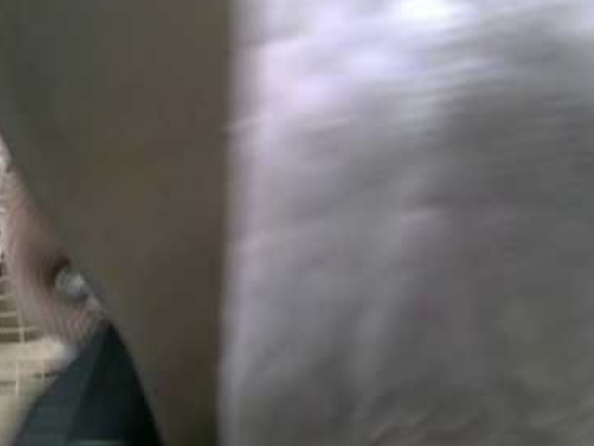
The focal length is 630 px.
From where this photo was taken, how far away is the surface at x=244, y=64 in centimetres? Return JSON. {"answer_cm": 6.4}
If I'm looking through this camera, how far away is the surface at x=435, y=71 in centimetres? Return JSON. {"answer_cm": 6.3}
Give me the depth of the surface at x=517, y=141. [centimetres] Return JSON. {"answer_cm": 6.4}
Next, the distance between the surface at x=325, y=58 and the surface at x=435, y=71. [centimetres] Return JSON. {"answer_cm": 1.1}
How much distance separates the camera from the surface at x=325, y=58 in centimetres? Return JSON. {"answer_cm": 6.4}
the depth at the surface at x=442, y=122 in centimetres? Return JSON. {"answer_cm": 6.4}
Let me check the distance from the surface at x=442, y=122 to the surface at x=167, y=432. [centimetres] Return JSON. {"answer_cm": 4.2}
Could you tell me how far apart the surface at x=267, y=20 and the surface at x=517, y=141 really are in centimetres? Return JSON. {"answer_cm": 2.8}
